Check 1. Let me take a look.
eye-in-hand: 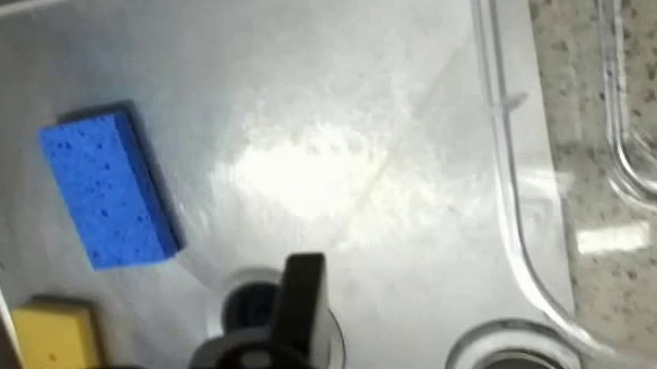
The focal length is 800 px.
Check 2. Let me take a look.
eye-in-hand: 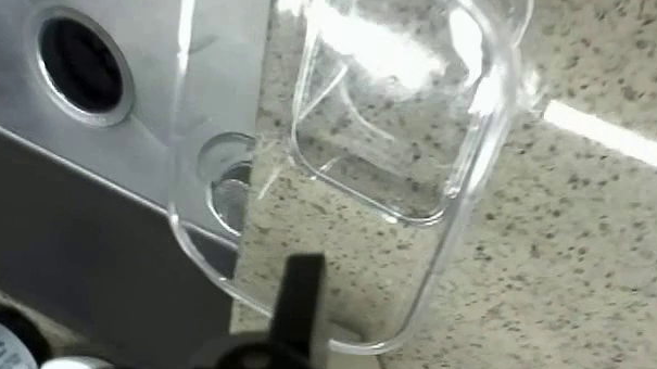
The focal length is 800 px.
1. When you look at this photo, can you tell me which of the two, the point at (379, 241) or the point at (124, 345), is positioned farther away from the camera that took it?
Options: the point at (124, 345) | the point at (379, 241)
the point at (124, 345)
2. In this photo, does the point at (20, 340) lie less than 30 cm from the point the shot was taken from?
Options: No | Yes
No
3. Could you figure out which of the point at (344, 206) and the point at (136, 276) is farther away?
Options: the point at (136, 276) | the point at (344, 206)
the point at (136, 276)
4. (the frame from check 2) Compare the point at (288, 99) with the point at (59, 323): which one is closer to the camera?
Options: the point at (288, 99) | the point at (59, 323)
the point at (288, 99)
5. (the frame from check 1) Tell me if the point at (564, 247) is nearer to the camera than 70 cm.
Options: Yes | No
Yes
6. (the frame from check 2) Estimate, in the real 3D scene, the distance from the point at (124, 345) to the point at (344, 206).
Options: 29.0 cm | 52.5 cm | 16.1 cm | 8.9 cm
29.0 cm
